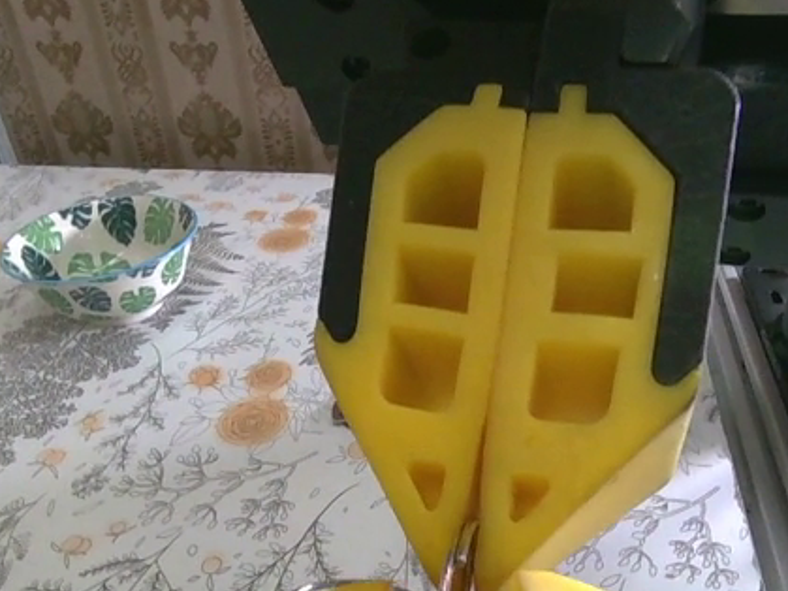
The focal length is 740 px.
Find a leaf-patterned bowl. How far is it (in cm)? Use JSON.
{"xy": [85, 256], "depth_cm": 51.6}
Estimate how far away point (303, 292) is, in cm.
51.5
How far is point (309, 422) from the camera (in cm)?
40.3
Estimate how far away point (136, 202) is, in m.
0.522
